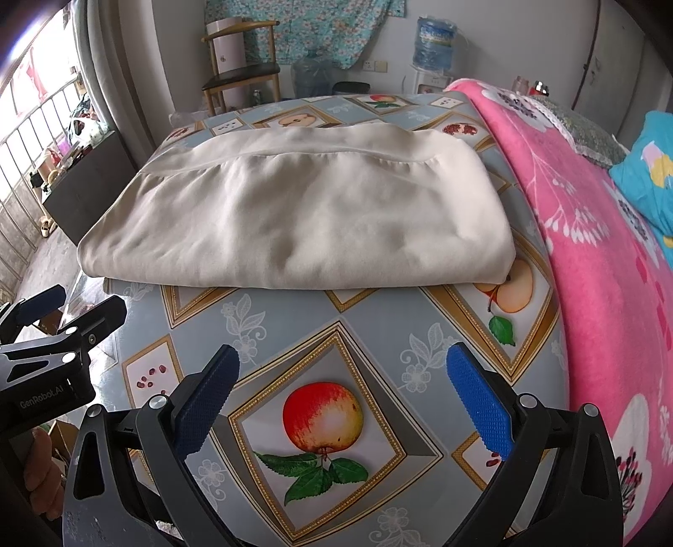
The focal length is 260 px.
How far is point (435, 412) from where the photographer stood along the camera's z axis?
16.1cm

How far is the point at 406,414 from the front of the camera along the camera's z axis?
0.162 m

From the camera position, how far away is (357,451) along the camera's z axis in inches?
5.82

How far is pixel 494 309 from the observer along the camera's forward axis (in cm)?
19.8

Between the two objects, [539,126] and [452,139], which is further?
[539,126]

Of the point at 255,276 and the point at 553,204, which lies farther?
the point at 553,204

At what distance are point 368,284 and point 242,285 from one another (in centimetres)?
10.2

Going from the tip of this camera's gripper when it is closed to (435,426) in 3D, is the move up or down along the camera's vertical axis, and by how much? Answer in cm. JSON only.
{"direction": "down", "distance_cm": 7.2}

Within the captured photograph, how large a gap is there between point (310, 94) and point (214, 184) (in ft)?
5.237

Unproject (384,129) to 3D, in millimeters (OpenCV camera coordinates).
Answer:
(56, -202, 313)

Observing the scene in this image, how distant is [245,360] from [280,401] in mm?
43

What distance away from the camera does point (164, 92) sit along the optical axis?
962mm

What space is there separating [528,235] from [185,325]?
14.06 inches

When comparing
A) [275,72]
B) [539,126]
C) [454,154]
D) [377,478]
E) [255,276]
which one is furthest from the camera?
[275,72]

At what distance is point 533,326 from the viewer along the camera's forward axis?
0.180m

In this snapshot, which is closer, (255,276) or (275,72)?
(255,276)

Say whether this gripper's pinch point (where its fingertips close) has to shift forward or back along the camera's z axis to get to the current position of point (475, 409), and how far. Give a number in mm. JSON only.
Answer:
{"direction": "back", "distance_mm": 56}

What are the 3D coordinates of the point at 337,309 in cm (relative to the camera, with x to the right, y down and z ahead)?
(-0.5, 2.7, 20.9)

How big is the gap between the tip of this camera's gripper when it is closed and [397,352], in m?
0.074

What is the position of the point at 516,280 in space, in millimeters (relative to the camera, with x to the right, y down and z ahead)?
(164, 4, 204)

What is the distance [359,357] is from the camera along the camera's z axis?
18.7 centimetres

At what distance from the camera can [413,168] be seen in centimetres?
28.1

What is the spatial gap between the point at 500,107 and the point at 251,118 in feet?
1.777

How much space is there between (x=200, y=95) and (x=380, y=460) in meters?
1.950

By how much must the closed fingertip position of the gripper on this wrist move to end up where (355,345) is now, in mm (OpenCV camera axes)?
(8, 16, 63)

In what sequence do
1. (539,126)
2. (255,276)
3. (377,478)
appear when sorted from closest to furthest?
(377,478)
(255,276)
(539,126)

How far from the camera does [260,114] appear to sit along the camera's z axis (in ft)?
1.437
